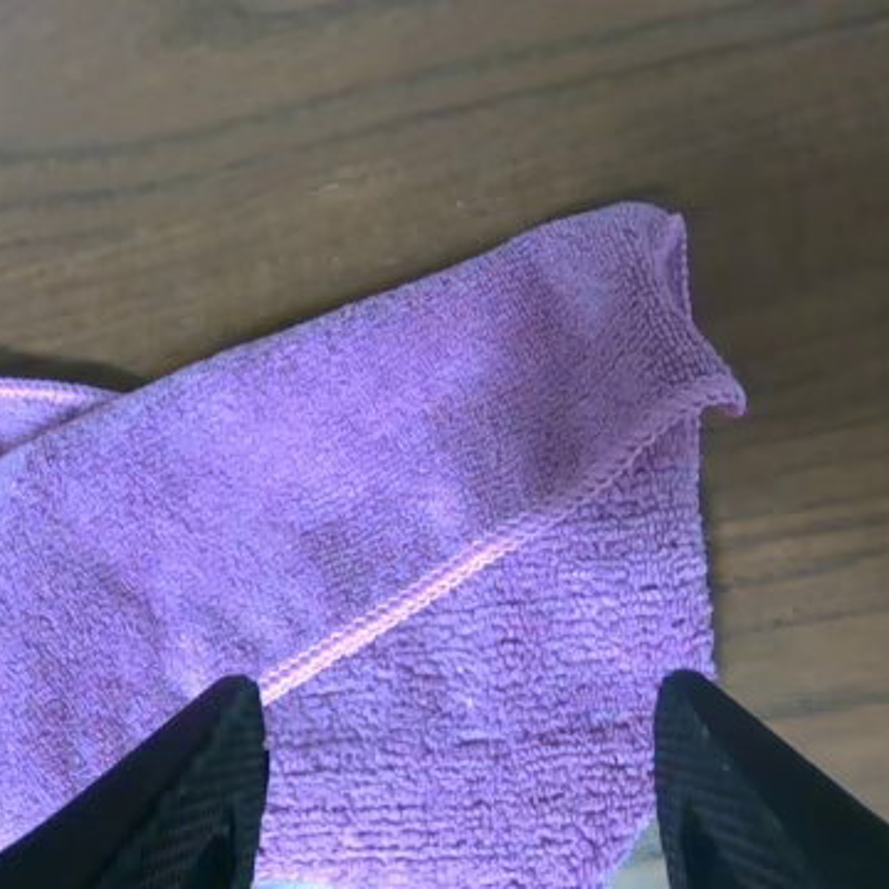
Q: Quick one: fingertip distance to the purple cloth near (x=371, y=517)?
A: Distance from the fingertips to the purple cloth near (x=371, y=517): 0.090 m.
